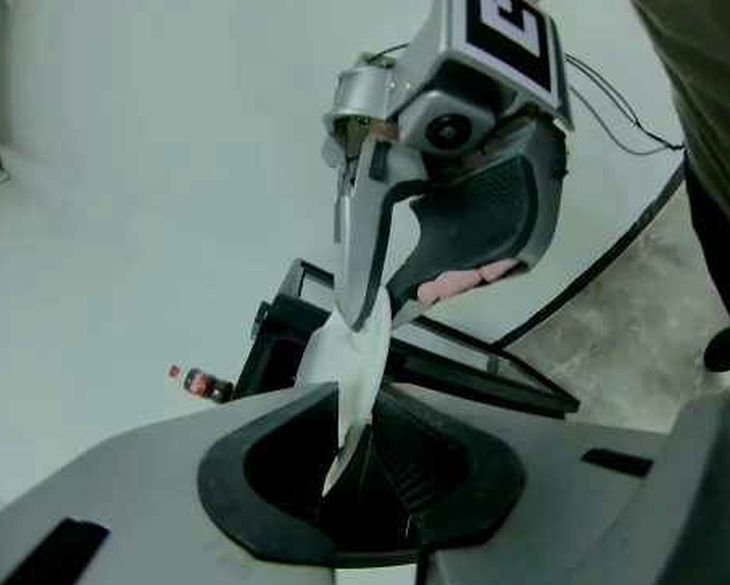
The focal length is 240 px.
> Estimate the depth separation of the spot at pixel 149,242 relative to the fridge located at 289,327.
31.5 cm
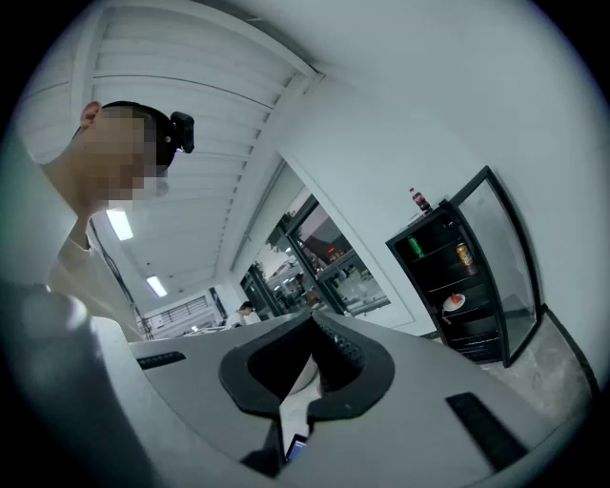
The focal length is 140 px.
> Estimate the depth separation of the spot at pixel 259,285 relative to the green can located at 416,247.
221.5 cm
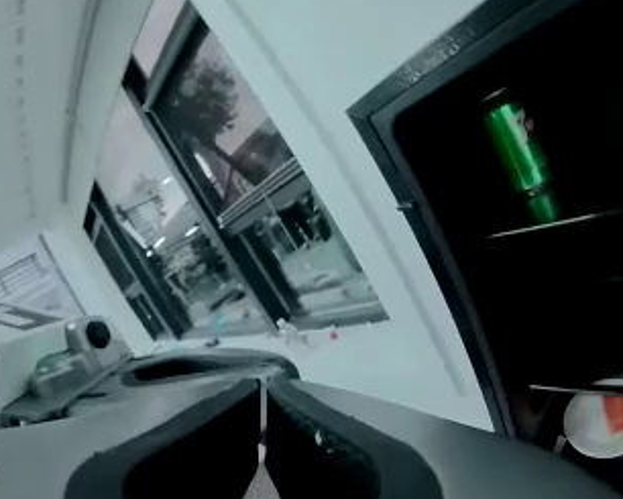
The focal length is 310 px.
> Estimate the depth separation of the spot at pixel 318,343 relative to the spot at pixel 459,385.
48.4 cm
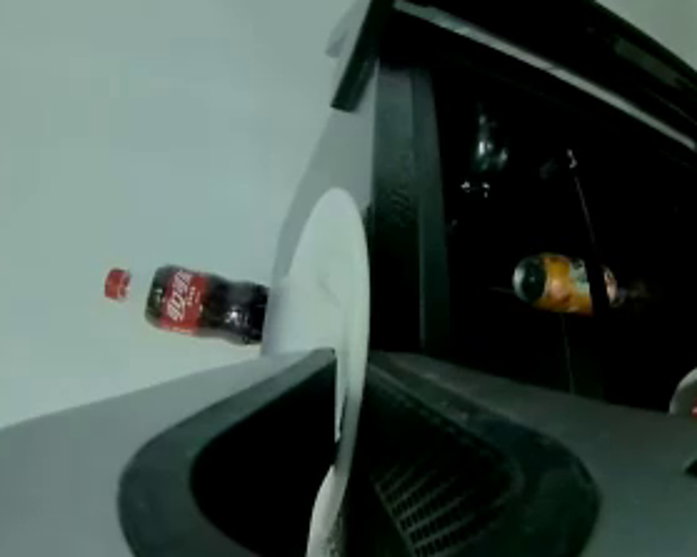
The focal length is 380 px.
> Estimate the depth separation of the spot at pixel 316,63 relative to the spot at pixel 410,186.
38.1 cm
